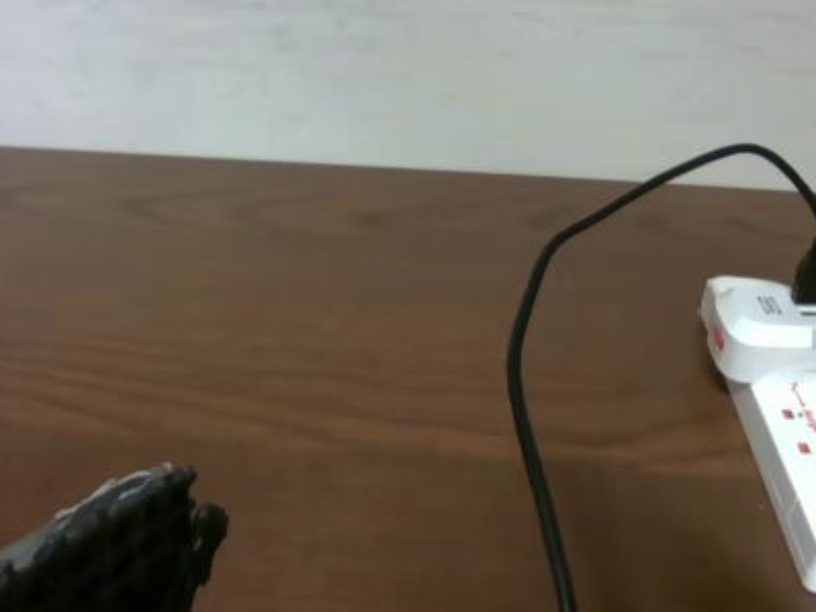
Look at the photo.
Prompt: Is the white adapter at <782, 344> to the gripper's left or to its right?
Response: Right, as far as I can tell.

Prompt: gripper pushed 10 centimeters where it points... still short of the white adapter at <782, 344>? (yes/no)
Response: Yes

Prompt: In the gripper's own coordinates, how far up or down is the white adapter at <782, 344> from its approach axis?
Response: Move the gripper 10.6 centimeters down.

